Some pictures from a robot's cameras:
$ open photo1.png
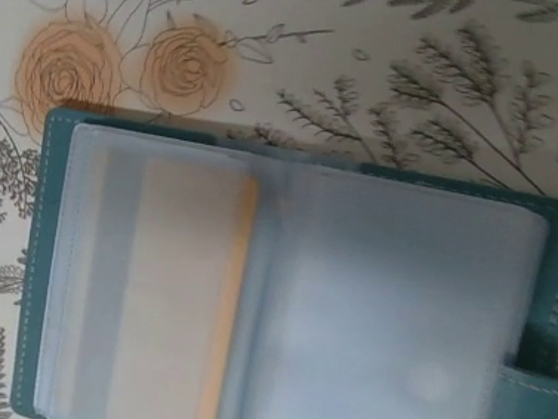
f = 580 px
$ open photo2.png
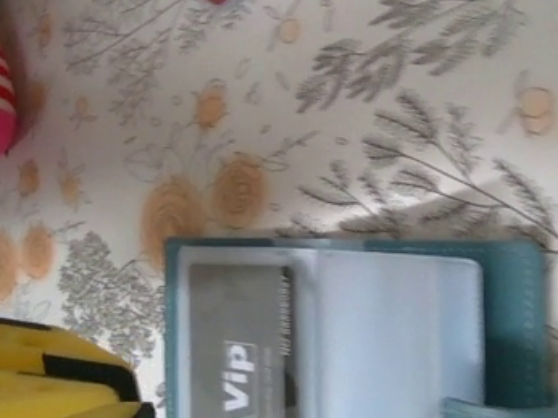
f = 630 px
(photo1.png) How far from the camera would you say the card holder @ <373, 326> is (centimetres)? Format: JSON {"answer_cm": 14.4}
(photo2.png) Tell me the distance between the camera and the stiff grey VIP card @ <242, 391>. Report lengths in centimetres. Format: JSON {"answer_cm": 23.2}
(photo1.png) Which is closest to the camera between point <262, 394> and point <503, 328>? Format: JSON {"answer": "point <503, 328>"}
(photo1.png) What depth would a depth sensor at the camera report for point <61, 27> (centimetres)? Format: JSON {"answer_cm": 18.5}
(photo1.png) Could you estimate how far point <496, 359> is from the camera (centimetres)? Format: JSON {"answer_cm": 13.3}
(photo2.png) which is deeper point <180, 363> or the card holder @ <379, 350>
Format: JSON {"answer": "point <180, 363>"}
